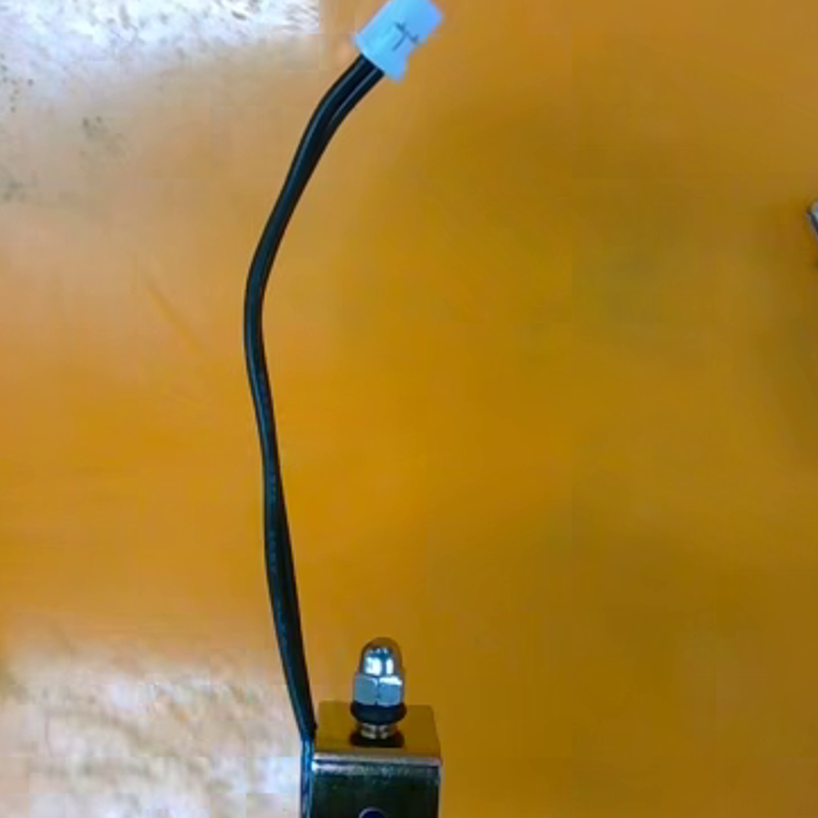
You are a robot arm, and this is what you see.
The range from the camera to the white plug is 5.8in.
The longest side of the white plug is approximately 0.5in.
